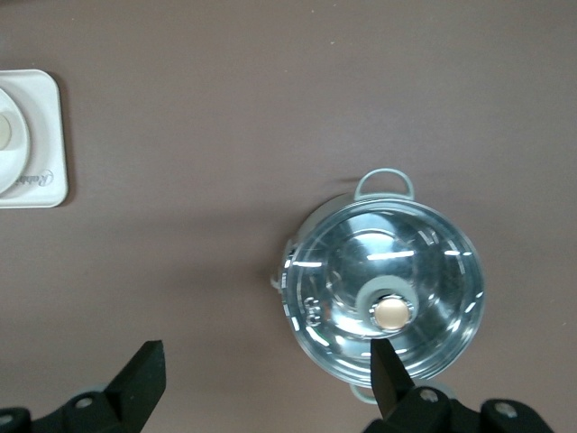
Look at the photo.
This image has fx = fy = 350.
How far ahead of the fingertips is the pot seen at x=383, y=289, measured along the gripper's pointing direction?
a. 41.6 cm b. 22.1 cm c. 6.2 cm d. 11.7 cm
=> b. 22.1 cm
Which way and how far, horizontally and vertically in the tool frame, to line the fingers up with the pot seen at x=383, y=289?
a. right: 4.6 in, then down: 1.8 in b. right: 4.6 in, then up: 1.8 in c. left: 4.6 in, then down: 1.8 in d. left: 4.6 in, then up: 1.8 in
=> a. right: 4.6 in, then down: 1.8 in
